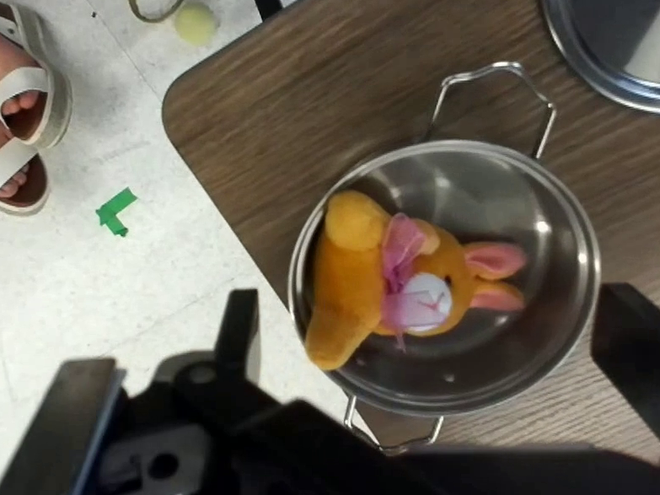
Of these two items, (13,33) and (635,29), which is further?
(13,33)

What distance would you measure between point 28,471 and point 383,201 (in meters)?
0.14

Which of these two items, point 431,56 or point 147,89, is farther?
point 147,89

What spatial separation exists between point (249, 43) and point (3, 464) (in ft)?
4.13

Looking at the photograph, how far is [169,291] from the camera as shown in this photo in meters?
1.02

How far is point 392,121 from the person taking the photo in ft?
0.67

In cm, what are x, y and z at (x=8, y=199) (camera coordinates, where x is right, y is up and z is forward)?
(-42.0, 6.3, 80.8)

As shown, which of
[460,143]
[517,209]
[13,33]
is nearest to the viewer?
[460,143]

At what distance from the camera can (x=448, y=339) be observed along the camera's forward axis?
21.9cm

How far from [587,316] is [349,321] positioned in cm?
7.5

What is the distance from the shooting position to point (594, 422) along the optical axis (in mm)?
252

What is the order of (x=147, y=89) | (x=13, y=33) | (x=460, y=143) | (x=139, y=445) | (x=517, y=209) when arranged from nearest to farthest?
(x=139, y=445) < (x=460, y=143) < (x=517, y=209) < (x=13, y=33) < (x=147, y=89)

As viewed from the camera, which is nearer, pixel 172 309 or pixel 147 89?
pixel 147 89

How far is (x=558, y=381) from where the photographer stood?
245mm

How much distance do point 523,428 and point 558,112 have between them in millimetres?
131

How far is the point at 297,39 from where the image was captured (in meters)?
0.20

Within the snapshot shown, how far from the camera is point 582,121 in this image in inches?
7.89

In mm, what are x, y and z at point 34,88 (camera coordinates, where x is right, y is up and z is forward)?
(-358, 194, 748)

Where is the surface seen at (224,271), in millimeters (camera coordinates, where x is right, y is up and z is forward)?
(-171, -38, 1000)

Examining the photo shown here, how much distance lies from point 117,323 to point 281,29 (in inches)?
37.27

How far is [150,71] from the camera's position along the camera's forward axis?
888 millimetres

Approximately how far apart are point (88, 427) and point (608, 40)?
17.6 centimetres

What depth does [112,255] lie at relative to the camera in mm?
1003
